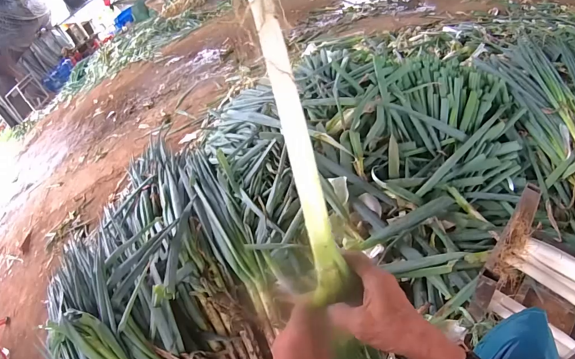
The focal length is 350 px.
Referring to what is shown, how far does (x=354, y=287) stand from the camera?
371 mm

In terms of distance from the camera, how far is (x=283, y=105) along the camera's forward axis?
34.1 centimetres

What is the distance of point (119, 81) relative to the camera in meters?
3.52

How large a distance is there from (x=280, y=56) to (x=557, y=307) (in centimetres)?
99.5

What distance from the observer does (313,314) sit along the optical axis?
0.37m

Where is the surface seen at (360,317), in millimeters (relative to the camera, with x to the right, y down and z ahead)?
(74, 138, 331)

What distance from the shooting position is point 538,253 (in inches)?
25.92

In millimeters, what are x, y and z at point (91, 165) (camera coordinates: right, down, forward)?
(-1393, -165, 2247)

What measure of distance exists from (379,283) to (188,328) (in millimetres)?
796

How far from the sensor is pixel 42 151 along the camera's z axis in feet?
10.16

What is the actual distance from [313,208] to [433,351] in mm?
190

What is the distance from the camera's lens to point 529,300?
77.6cm

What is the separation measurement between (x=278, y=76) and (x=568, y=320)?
1018mm

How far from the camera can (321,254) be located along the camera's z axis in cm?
36.8

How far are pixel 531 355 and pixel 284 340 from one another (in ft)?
1.13

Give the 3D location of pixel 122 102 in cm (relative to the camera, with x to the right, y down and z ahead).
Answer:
(-152.1, -77.8, 300.0)

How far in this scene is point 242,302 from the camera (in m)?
1.01
